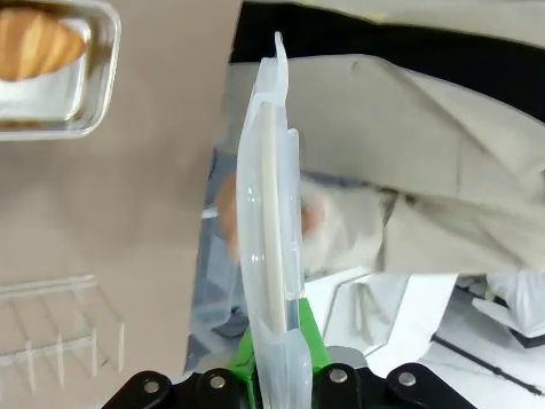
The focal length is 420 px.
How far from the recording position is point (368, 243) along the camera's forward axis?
0.549m

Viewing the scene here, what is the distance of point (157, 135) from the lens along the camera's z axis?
1.554ft

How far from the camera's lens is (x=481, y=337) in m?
2.264

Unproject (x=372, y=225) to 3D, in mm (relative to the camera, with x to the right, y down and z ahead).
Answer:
(134, 27, 547)

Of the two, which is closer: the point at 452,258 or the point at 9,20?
the point at 9,20

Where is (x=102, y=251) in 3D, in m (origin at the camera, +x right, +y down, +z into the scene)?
(-0.204, 0.053, 0.468)

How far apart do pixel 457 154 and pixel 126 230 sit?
41.3cm

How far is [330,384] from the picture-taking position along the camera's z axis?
97mm

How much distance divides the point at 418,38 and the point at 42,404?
686 mm

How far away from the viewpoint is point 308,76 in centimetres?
57.1

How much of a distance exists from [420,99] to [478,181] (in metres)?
0.125

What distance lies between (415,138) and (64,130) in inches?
16.14

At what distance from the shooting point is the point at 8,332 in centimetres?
40.5

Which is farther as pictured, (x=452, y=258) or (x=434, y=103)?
(x=452, y=258)

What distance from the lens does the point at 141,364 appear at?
556 millimetres

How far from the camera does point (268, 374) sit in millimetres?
118

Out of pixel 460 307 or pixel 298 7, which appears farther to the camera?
pixel 460 307

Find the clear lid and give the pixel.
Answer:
(270,242)
